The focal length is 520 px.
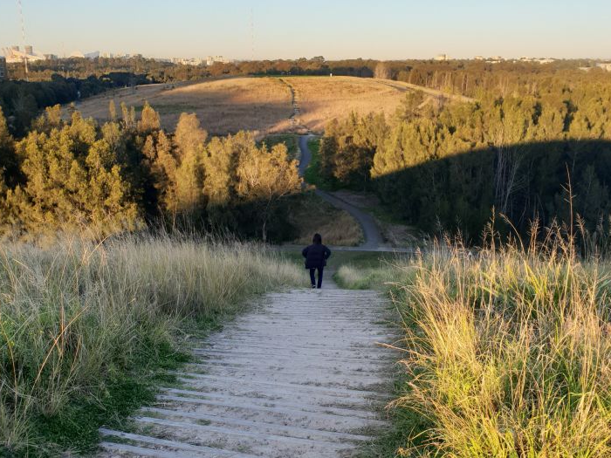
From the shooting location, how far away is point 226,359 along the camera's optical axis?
14.5ft

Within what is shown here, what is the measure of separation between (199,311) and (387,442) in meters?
3.56

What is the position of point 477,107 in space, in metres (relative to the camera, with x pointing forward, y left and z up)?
(46.71, -15.59, 10.98)

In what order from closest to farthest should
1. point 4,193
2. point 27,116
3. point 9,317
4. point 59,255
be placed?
point 9,317
point 59,255
point 4,193
point 27,116

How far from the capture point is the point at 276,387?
374 centimetres

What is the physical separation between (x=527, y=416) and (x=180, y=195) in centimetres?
3374

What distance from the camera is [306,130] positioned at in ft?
215

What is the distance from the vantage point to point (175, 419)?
3259mm

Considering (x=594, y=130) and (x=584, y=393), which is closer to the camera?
(x=584, y=393)

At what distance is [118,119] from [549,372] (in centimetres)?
5003

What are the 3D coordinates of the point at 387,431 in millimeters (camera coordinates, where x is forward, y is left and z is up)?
(3061, -489, -1202)

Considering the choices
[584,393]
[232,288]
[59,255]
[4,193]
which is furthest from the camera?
[4,193]

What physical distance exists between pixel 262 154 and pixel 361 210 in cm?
1134

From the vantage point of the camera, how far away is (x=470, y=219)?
34057mm

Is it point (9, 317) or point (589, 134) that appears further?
point (589, 134)

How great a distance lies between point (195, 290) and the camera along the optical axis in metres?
6.21

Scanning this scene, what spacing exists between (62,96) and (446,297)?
82395 mm

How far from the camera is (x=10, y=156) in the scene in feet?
112

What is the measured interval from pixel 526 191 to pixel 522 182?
1.31 metres

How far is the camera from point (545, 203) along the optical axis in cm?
3803

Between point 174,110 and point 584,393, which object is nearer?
point 584,393

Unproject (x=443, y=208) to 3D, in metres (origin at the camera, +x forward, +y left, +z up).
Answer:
(34.33, -9.20, 1.34)

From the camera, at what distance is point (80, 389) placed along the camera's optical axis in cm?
350
